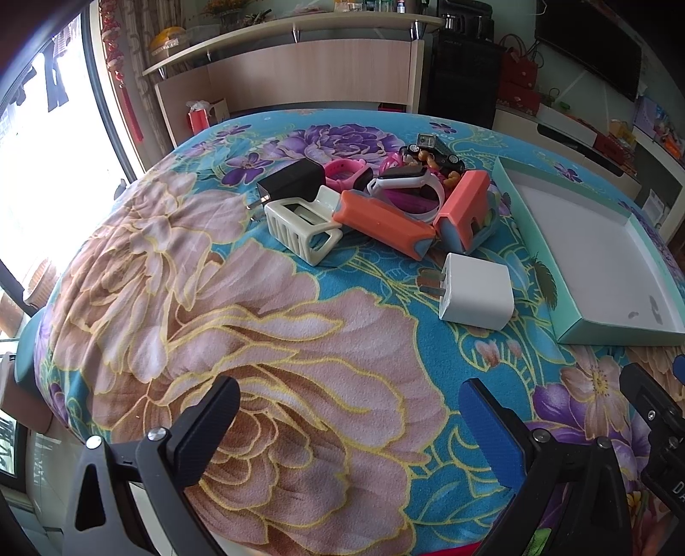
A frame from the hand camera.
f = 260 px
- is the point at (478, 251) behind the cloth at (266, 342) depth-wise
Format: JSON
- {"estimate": true}
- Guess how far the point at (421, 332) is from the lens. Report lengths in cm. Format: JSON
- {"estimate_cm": 15.0}
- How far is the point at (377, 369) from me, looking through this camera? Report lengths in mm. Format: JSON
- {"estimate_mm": 138}
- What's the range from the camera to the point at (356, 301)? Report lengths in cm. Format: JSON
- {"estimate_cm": 16.1}
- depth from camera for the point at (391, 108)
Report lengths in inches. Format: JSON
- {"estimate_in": 46.6}
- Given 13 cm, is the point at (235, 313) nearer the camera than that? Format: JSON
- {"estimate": false}
